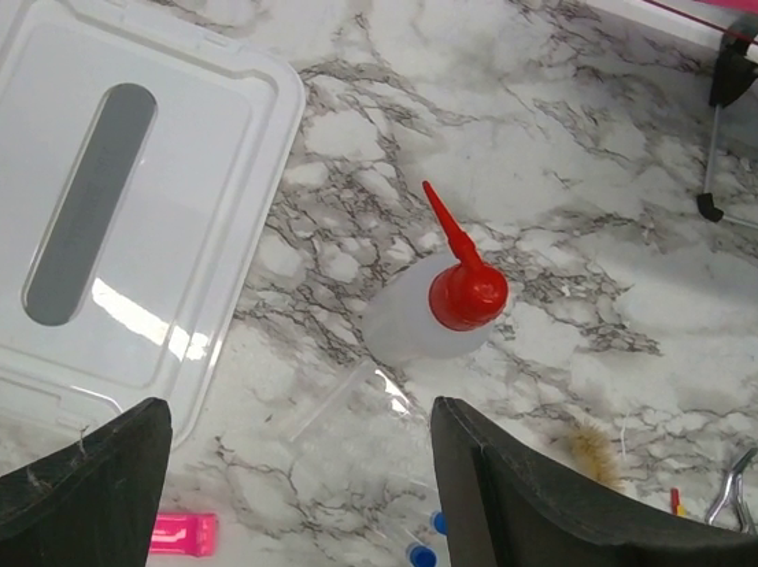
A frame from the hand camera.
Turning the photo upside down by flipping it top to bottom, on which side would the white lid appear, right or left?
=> left
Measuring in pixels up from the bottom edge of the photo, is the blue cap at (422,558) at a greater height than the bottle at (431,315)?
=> no
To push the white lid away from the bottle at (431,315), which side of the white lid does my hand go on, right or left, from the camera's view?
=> right
